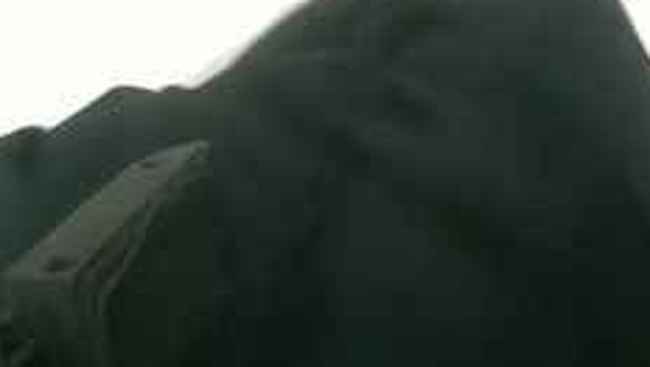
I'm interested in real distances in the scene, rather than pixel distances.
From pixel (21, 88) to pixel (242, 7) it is 8.6 centimetres.
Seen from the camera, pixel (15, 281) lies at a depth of 6.7 centimetres.
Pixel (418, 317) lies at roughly 18.3 centimetres from the camera.
